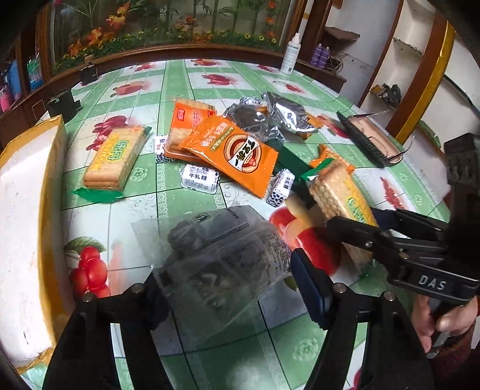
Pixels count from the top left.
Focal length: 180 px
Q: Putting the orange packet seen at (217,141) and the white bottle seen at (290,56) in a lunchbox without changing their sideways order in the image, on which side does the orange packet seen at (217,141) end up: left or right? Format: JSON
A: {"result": "left"}
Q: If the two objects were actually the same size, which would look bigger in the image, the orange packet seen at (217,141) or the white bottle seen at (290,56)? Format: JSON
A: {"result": "the orange packet"}
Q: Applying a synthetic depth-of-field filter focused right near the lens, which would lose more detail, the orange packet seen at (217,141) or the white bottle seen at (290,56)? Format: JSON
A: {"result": "the white bottle"}
